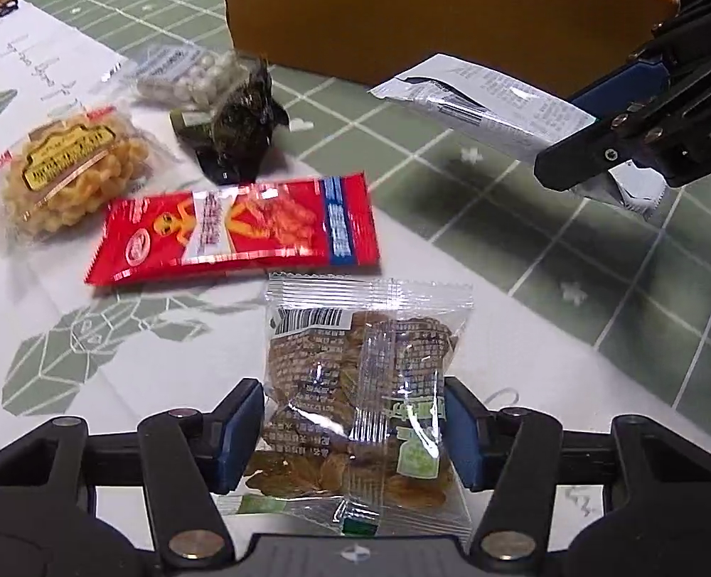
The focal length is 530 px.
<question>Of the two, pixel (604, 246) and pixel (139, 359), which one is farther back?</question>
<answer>pixel (604, 246)</answer>
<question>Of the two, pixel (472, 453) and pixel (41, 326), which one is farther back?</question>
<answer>pixel (41, 326)</answer>
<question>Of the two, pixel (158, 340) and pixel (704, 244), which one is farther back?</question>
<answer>pixel (704, 244)</answer>
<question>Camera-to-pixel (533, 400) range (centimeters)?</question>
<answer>20.6 cm</answer>
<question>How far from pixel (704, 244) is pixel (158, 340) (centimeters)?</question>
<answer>29.6 cm</answer>
